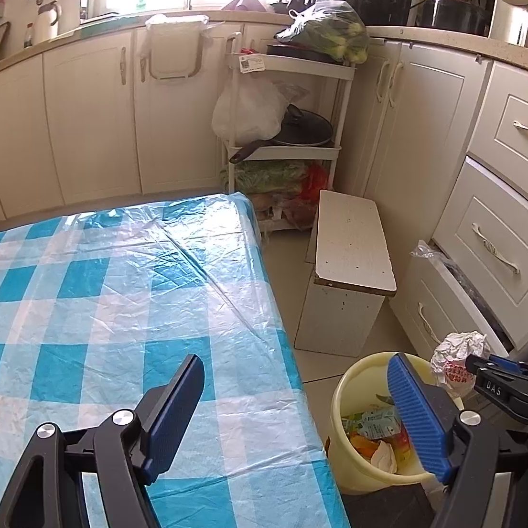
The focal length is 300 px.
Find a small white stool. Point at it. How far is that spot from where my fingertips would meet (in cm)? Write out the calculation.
Where the fingertips would meet: pixel (293, 358), depth ≈ 13.1 cm
Small white stool: pixel (350, 282), depth ≈ 55.6 cm
Ahead = object depth − fingertip depth = 55.6 − 13.1 = 42.5 cm
Right of the fingertips ≈ 10.7 cm
Down from the fingertips ≈ -3.3 cm
Total distance = √(ahead² + right² + down²) = √(42.5² + 10.7² + (-3.3)²) = 44.0 cm
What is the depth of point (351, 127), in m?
0.886
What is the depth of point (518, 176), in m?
0.373
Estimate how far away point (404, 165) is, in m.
0.684
